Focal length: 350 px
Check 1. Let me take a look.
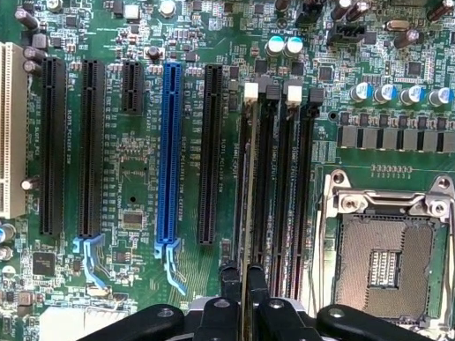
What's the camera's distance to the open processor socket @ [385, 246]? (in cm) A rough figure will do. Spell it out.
Eighteen centimetres
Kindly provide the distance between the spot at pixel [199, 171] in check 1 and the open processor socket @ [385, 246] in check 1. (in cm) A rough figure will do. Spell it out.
Eleven centimetres
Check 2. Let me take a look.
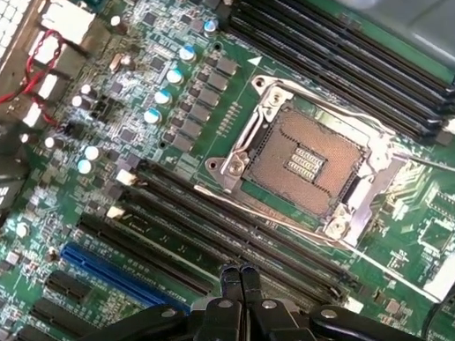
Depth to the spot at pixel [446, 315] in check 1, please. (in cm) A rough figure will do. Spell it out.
Nineteen centimetres
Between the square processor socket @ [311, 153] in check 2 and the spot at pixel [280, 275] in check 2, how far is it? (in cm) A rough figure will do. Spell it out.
Eight centimetres
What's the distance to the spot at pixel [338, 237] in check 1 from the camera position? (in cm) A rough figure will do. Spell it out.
Eighteen centimetres
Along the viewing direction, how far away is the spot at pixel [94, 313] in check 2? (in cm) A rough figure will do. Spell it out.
Twenty-one centimetres
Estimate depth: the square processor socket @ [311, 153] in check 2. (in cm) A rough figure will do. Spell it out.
Twenty-one centimetres
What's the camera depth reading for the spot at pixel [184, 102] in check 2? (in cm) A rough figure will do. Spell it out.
Twenty-one centimetres
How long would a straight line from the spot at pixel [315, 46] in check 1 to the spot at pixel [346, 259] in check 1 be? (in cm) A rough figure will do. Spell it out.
Eleven centimetres
